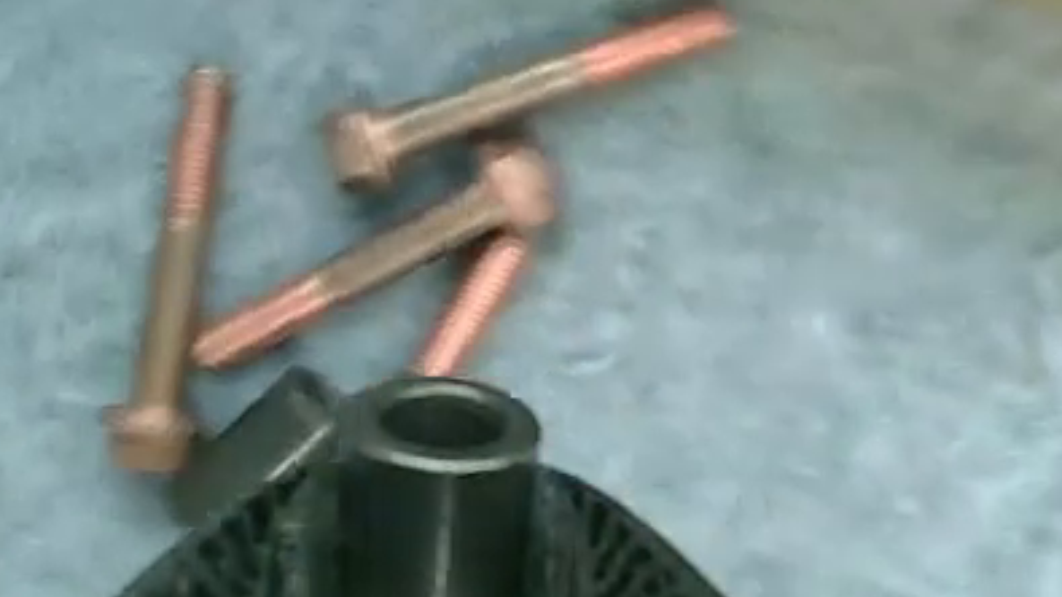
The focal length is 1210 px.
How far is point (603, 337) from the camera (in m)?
0.222
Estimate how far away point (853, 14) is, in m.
0.212
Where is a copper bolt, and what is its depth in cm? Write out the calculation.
Position in the image: (369, 141)
Opposite edges: (330, 158), (702, 50)
Span in the image = sqrt((702 - 330)^2 + (158 - 50)^2) = 387 px
Real span ≈ 6.9 cm
Distance from the camera = focal length * real span / span in the image = 1210 * 6.9 / 387 = 21.6 cm
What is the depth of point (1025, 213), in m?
0.211
